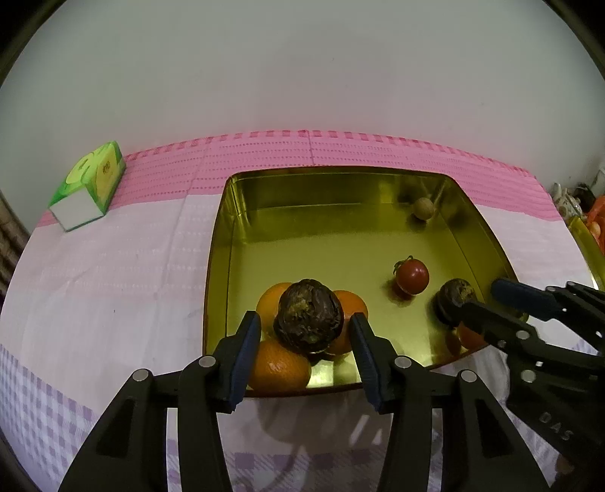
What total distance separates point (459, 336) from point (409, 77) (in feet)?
1.208

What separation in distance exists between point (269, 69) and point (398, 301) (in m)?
0.347

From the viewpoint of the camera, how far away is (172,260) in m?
0.195

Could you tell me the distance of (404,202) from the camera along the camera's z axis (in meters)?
0.242

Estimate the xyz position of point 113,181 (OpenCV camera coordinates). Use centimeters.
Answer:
(-29.7, -11.6, 25.9)

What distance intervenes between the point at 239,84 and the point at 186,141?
0.443ft

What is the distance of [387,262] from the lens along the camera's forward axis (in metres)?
0.202

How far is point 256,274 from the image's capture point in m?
0.192

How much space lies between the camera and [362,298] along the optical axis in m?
0.182

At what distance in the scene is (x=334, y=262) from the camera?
201 mm

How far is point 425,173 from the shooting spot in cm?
21.1

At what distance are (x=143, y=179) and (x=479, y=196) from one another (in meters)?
0.516

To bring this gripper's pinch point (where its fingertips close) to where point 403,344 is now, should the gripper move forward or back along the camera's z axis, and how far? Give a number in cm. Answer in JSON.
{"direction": "forward", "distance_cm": 2.8}

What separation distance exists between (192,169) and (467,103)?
1.580 ft

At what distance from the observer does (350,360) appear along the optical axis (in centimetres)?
15.2

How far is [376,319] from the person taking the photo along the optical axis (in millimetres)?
170

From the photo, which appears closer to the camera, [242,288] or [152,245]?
[242,288]

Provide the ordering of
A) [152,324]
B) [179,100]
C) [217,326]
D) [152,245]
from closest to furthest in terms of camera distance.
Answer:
[217,326] < [152,324] < [152,245] < [179,100]

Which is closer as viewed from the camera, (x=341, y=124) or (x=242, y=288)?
(x=242, y=288)

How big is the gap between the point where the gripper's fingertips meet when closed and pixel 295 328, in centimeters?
2.2

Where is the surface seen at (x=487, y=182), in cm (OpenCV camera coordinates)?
(32.6, -12.9, 30.1)

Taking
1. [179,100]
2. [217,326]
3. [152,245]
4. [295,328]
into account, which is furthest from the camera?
[179,100]

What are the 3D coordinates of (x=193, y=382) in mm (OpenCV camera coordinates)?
(-36, 42, 62)

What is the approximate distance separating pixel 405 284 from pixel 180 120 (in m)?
0.403

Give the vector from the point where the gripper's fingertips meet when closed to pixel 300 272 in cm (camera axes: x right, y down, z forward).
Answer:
(-0.3, -2.1, 6.4)

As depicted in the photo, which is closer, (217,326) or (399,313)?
(217,326)

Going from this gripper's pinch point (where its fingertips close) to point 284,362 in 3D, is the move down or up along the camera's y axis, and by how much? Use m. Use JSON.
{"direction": "down", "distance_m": 0.020}
